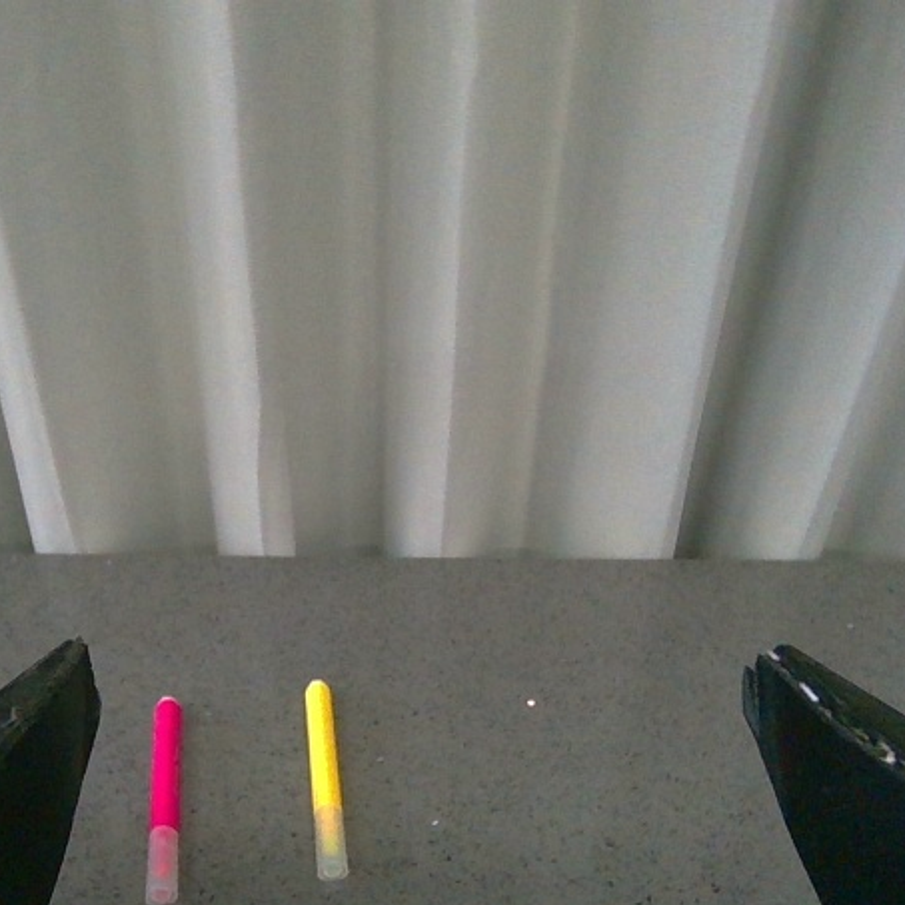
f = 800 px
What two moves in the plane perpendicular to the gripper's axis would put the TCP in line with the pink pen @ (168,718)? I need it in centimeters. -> 11.4 centimeters left and 28.8 centimeters down
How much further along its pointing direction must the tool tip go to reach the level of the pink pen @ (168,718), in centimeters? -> 26.7 centimeters
